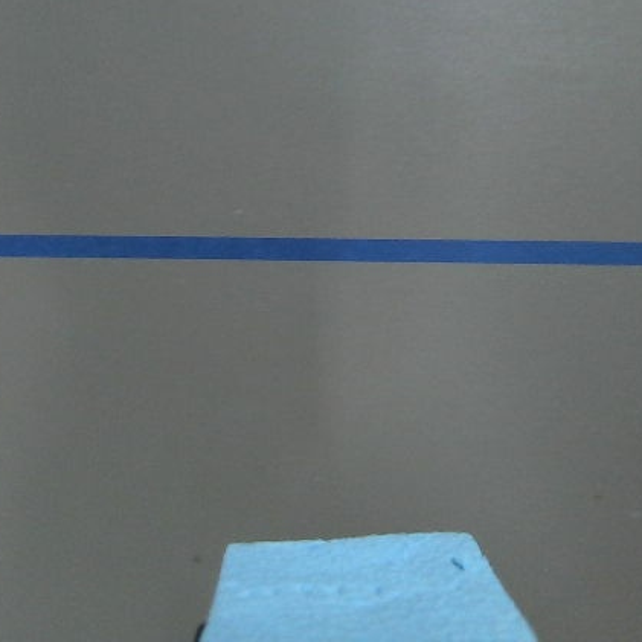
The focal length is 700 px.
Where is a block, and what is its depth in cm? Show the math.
Position in the image: (363, 574)
Endpoints: (217, 587), (502, 587)
Span in the image = 502 - 217 = 285 px
True span ≈ 6.0 cm
Distance = focal length · true span / span in the image = 700 · 6.0 / 285 = 14.7 cm
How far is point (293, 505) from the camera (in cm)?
30.5
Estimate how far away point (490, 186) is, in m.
0.303
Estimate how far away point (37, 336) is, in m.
0.314
